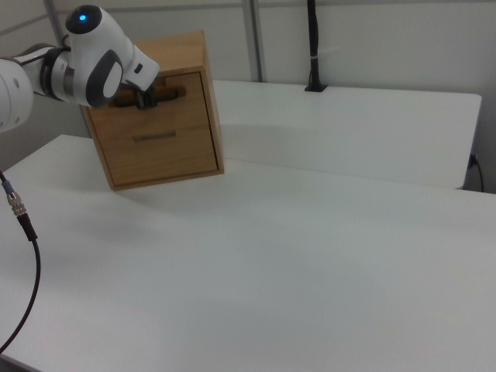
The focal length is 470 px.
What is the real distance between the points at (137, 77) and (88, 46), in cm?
14.0
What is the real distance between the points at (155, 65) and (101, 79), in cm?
14.8
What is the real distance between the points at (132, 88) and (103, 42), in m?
0.199
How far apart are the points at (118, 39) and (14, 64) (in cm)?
25.3
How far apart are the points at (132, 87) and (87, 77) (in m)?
0.197
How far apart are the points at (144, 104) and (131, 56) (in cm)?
14.4
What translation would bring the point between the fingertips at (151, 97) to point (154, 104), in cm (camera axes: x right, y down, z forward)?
1.2, 2.1, -1.8
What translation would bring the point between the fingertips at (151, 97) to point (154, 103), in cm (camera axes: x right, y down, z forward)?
1.2, 2.0, -2.2
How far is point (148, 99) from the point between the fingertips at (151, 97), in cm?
5.8
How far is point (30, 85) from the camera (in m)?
0.698
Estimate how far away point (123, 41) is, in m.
0.922
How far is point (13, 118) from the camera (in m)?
0.678
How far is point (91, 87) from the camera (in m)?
0.869
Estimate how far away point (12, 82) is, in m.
0.664
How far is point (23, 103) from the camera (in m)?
0.684
